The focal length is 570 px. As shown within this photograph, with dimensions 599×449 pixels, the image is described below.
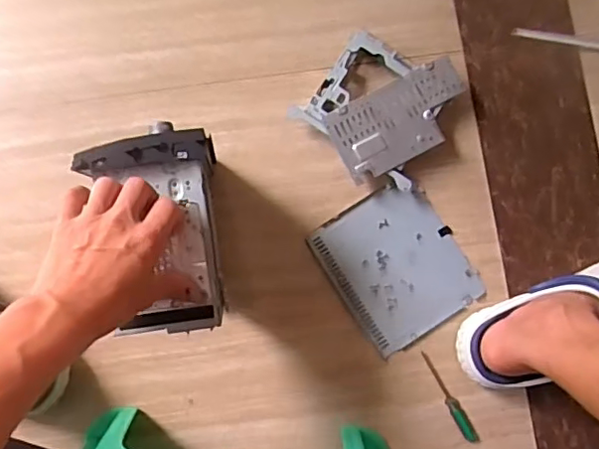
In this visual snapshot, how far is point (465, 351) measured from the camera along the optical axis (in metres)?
0.653

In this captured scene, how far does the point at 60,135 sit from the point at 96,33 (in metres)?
0.137

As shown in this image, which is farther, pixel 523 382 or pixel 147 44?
pixel 147 44

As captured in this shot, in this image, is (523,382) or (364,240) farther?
(364,240)

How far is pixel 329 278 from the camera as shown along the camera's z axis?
68.9 centimetres

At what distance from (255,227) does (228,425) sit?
9.25 inches

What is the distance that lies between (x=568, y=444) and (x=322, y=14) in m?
0.590

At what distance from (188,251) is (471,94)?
0.400m

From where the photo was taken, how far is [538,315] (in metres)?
0.584

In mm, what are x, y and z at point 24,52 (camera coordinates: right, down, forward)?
(-343, -215, 707)

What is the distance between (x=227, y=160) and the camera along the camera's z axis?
698 mm

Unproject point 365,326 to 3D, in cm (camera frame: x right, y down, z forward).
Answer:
(7.8, 12.1, 68.7)

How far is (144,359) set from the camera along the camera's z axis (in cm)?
67.0

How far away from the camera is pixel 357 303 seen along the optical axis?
0.683 metres

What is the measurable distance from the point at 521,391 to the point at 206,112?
503 mm

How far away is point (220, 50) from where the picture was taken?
0.715 m

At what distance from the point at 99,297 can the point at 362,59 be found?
451 mm

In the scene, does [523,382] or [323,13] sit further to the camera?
[323,13]

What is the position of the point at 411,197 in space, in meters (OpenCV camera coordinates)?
(0.136, -0.033, 0.702)

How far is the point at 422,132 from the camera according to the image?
0.670 m

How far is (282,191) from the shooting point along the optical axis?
696 millimetres
